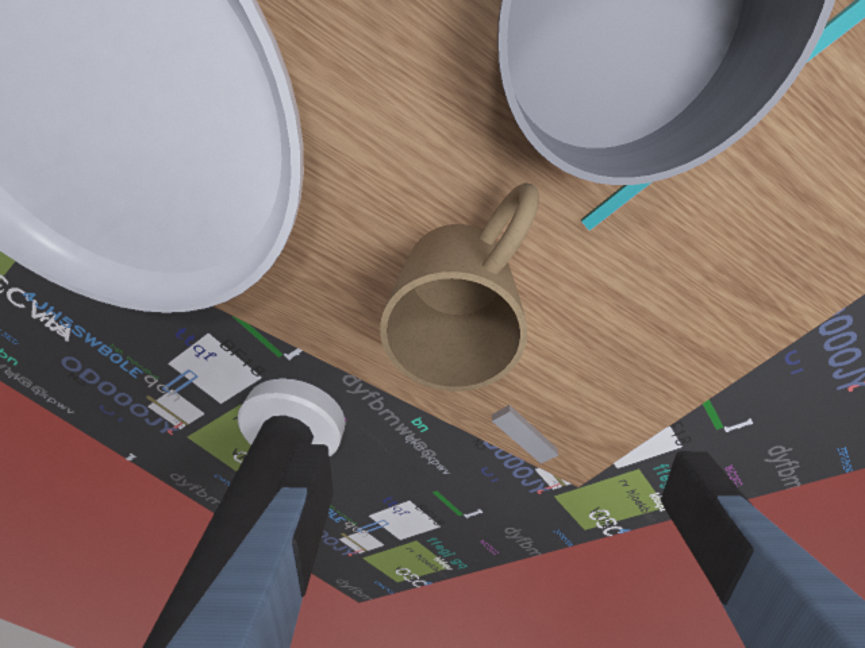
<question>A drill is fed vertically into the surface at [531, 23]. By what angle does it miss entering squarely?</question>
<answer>0°</answer>
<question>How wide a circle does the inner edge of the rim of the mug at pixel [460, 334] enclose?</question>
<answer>71 millimetres</answer>
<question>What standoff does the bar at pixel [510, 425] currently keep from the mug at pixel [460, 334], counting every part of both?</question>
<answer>96 millimetres</answer>
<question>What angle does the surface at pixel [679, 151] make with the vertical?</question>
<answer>1°</answer>
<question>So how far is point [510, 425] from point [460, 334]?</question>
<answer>117 millimetres</answer>
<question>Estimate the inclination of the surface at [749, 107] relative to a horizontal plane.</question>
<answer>89°</answer>
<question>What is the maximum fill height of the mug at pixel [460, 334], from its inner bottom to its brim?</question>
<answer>70 millimetres</answer>
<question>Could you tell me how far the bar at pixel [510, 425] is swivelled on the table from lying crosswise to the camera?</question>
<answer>47°</answer>
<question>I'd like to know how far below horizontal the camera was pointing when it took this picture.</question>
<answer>55°</answer>
